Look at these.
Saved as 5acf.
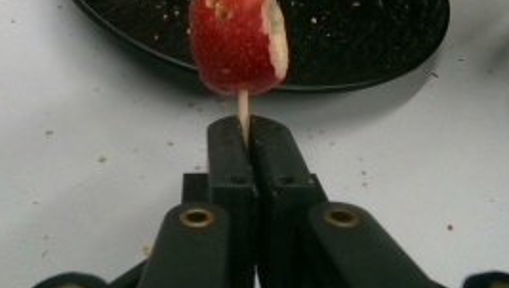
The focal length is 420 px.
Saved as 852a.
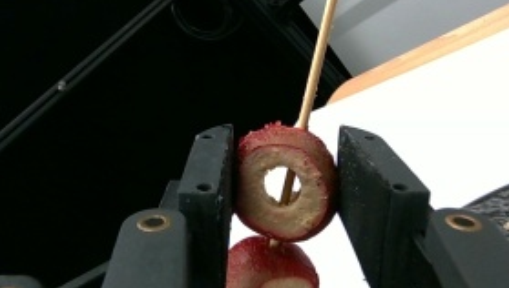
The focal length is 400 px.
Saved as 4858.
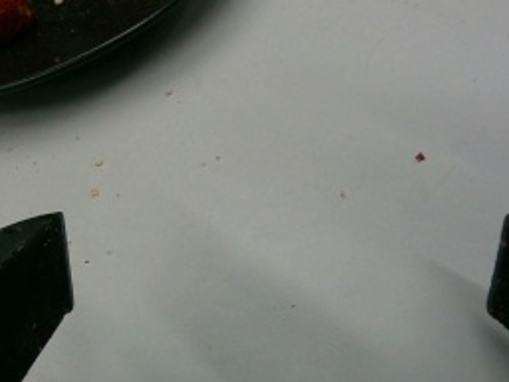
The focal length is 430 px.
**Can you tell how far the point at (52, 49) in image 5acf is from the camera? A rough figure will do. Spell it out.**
eighteen centimetres

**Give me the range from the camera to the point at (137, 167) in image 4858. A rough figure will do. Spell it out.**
fifteen centimetres

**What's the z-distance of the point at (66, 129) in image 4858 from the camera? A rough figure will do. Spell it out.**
seventeen centimetres

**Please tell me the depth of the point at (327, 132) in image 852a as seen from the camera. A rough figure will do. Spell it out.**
forty-nine centimetres

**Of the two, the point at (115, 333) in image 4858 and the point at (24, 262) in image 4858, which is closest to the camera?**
the point at (24, 262) in image 4858

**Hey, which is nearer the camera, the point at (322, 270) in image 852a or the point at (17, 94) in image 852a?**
the point at (322, 270) in image 852a

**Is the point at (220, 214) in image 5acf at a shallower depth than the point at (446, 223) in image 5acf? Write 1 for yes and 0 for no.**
1

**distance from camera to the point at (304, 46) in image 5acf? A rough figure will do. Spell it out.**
twenty centimetres

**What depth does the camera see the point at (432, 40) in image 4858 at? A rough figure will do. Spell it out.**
sixteen centimetres

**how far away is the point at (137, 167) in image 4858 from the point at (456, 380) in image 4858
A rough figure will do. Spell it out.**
eleven centimetres

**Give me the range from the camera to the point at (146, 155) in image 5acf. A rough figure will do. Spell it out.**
sixteen centimetres

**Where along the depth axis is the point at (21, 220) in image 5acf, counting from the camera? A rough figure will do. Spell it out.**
thirteen centimetres

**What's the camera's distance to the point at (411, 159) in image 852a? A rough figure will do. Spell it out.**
thirty-one centimetres

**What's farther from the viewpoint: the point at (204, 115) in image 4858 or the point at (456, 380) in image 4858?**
the point at (204, 115) in image 4858

